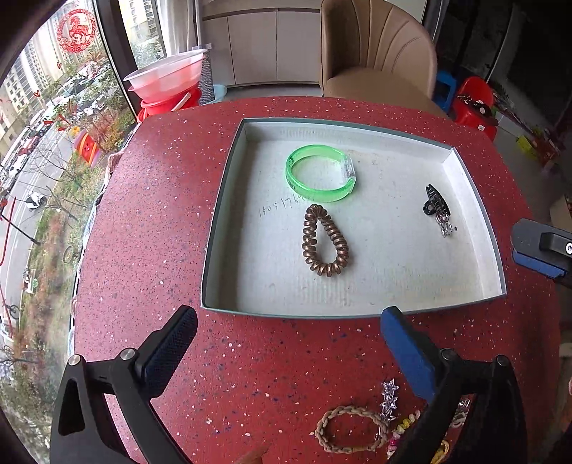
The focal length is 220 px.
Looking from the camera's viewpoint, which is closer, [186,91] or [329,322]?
[329,322]

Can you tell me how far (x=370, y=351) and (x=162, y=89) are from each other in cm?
103.5

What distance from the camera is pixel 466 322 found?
16.6 cm

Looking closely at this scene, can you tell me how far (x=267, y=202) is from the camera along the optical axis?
0.214 metres

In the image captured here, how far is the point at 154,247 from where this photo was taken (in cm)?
19.6

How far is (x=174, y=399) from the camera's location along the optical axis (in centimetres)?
13.7

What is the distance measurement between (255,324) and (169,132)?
1.011 ft

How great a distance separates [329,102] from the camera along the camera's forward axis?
0.310m

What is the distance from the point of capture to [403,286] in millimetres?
181

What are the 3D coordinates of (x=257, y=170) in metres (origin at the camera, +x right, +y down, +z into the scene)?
(-0.034, -0.081, 0.231)

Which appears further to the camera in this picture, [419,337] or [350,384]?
[350,384]

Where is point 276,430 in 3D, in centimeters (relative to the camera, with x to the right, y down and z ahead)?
(-1.0, 15.2, 13.2)

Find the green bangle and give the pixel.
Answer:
(319,174)

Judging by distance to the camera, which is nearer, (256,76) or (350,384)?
(350,384)

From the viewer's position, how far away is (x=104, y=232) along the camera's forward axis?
0.201 meters

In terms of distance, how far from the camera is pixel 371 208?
0.700ft

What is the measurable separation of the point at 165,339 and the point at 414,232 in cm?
22.9

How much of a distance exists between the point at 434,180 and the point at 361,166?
10.8 centimetres
